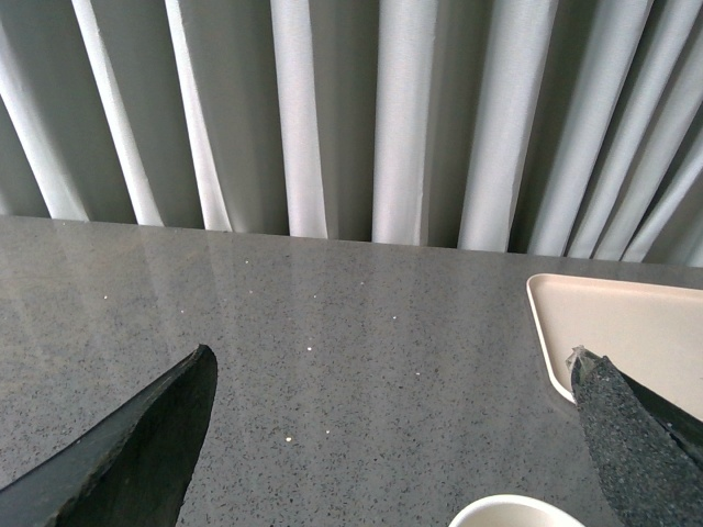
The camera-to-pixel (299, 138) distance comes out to 589 mm.
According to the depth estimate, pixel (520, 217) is 657 mm from the camera.
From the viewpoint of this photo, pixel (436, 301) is 543 mm away.
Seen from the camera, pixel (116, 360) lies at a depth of 448 mm.
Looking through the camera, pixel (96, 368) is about 439 mm away.
